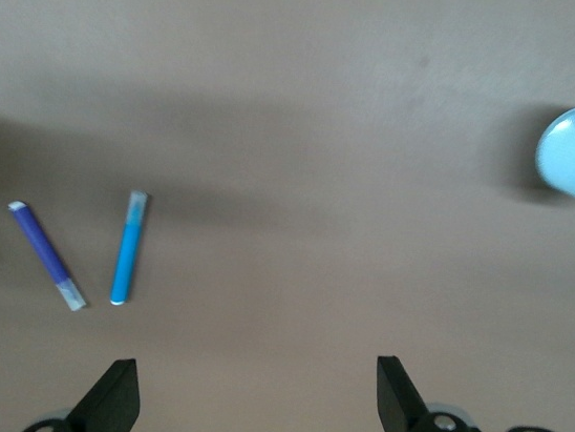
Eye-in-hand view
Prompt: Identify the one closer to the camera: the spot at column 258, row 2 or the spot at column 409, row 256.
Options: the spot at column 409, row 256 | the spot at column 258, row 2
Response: the spot at column 258, row 2

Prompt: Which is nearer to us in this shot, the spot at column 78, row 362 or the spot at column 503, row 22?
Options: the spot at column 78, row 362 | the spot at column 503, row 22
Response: the spot at column 503, row 22

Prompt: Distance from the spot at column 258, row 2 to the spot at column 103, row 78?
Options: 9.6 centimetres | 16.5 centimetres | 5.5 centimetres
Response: 16.5 centimetres

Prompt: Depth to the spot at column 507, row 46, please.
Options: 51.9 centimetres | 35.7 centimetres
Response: 35.7 centimetres

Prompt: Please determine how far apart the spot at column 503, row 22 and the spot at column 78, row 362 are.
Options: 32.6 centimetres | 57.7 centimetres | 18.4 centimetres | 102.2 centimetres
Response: 57.7 centimetres

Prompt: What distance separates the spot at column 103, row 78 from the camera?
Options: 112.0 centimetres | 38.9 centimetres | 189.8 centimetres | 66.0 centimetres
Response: 38.9 centimetres

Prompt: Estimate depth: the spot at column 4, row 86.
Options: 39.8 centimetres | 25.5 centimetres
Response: 39.8 centimetres

